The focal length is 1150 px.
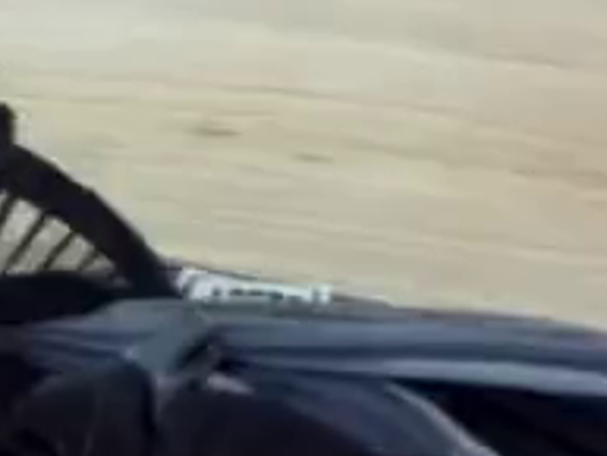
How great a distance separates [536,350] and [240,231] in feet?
0.403

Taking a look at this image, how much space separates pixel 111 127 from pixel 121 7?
0.135ft

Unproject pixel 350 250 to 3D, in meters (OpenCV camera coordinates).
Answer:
(0.012, 0.006, 0.322)

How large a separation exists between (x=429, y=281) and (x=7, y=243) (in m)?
0.130

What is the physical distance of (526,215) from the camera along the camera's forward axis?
322 mm

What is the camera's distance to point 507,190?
0.325m

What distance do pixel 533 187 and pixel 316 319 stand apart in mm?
123

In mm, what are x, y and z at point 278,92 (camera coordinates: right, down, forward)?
(-8, -39, 342)

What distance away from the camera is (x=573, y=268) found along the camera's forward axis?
315 millimetres

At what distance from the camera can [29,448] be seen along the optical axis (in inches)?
5.66

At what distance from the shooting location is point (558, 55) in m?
0.340

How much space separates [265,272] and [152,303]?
98 millimetres

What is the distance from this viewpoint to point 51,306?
0.221 metres

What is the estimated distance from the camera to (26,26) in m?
0.358

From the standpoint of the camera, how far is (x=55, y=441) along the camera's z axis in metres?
0.146

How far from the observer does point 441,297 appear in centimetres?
31.5

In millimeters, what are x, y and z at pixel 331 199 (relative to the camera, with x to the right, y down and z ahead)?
(7, -8, 328)
